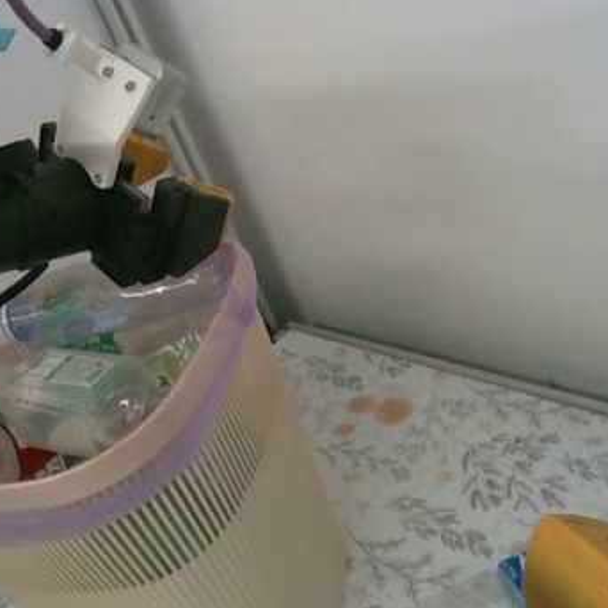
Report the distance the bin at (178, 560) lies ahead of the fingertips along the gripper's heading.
22.8 cm
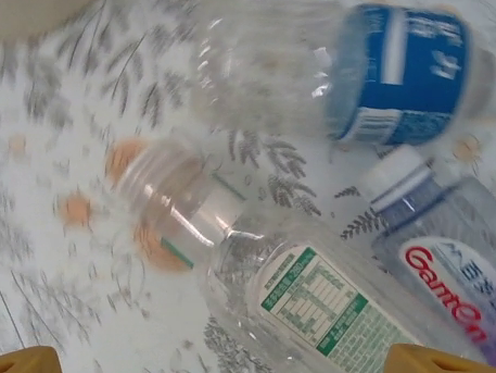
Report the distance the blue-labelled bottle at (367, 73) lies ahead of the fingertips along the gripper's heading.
12.0 cm
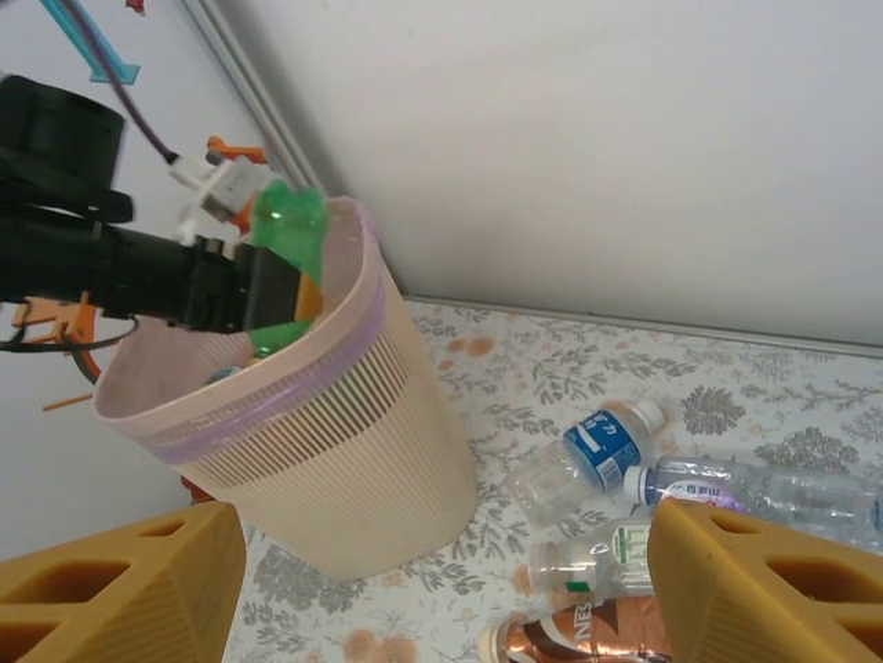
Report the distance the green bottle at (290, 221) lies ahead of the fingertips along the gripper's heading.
32.9 cm
